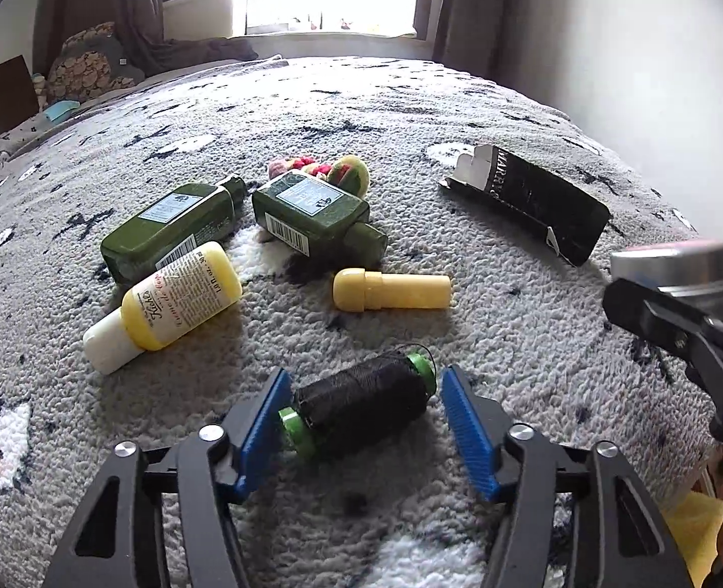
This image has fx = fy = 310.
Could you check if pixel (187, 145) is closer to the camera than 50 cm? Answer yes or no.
Yes.

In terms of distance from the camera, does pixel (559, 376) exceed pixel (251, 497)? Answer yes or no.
Yes.

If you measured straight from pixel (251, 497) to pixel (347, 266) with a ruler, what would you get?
11.9 cm.

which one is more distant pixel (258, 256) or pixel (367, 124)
Pixel (367, 124).

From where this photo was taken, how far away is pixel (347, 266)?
16.4 cm.

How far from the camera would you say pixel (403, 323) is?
14.4 cm.

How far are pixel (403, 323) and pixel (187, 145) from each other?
31.9 cm.

